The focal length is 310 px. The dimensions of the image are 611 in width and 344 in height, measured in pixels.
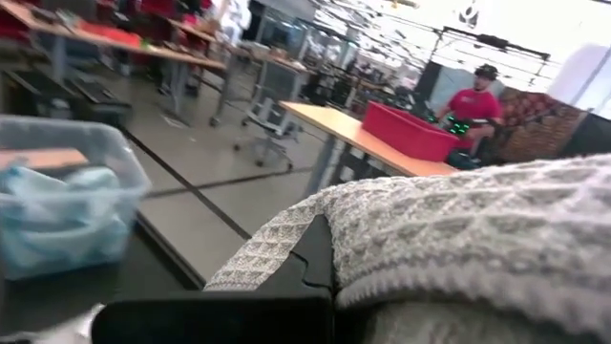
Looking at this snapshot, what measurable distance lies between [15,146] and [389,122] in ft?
6.34

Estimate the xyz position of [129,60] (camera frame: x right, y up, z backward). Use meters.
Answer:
(-2.551, 1.636, -4.407)

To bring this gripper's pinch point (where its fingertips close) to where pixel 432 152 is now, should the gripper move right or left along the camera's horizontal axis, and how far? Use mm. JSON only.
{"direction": "right", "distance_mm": 825}

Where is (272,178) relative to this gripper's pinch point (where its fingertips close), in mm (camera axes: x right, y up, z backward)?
(-358, -24, -3091)

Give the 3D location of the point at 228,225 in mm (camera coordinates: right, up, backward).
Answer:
(-552, -362, -2193)

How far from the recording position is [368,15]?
180.74 inches

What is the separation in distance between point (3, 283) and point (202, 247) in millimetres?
1525

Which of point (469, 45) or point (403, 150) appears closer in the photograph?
point (403, 150)

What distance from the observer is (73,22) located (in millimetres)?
2602

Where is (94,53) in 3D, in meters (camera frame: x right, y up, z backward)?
(-2.215, 1.269, -3.198)

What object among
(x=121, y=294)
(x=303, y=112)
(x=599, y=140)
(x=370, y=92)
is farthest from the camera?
(x=370, y=92)

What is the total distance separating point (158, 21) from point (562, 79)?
15.496 ft

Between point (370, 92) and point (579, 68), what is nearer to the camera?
point (579, 68)

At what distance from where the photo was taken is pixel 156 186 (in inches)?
91.23

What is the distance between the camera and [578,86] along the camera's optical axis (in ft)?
11.13

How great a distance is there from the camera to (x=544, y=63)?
11.741 ft

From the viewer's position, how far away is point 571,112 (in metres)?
3.08

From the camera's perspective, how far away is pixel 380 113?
7.116ft

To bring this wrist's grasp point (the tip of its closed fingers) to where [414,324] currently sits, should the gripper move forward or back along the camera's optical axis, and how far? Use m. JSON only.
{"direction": "back", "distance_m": 0.061}

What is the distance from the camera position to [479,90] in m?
3.06

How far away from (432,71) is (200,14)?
318.2 centimetres

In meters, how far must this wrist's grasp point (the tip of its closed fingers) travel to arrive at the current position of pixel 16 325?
0.48

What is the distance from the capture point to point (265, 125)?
3.44 m

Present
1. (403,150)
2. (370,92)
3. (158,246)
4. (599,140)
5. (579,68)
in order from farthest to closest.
(370,92)
(579,68)
(599,140)
(403,150)
(158,246)

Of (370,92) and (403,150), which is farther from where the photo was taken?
(370,92)

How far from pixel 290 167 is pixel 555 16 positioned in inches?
137.50

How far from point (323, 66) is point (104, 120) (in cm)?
355.5
